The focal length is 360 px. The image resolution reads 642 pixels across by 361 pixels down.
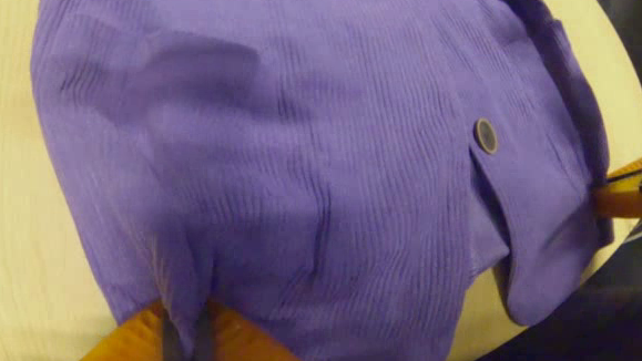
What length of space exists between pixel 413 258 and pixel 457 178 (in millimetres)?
47

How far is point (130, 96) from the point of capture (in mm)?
122

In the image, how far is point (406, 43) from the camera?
0.581ft

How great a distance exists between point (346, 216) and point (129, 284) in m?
0.093

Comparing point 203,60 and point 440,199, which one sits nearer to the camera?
point 203,60

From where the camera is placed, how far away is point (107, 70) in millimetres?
118

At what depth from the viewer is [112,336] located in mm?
94

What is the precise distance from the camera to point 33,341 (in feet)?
0.333

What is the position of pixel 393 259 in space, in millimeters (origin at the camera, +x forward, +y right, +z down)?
(149, 33, 38)

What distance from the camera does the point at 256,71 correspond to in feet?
0.465

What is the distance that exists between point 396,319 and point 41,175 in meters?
0.174

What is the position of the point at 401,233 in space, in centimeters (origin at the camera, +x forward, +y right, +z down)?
(15.2, 3.7, 2.6)

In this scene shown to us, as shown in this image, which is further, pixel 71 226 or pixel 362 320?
pixel 362 320

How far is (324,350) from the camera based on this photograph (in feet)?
0.455

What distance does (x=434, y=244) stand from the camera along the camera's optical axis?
155mm

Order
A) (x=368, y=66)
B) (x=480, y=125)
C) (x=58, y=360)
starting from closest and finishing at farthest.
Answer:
(x=58, y=360) < (x=368, y=66) < (x=480, y=125)

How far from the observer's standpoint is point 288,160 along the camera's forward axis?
14.2 cm

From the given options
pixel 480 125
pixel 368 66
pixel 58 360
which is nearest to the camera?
pixel 58 360

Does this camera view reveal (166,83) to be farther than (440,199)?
No

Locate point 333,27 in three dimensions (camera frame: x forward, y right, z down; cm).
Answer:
(16.6, 1.2, -8.7)

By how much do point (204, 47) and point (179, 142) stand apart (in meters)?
0.048

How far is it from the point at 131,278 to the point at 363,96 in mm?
135

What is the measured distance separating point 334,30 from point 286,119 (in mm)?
64
